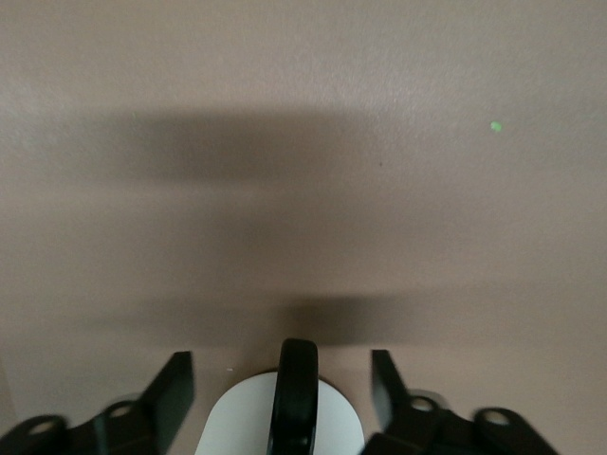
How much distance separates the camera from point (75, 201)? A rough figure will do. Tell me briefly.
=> Looking through the camera, point (75, 201) is about 177 mm away.
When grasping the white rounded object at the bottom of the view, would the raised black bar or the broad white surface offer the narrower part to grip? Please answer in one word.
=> Bar
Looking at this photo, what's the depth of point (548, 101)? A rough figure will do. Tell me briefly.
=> The z-distance from the camera to point (548, 101) is 158 mm.
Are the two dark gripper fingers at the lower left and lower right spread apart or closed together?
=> The two gripper fingers are spread apart.
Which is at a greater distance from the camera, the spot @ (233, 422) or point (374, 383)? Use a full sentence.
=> Comparing how far the spot @ (233, 422) and point (374, 383) are from the camera, the farther is the spot @ (233, 422).
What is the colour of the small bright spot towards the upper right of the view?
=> The small bright spot is green.
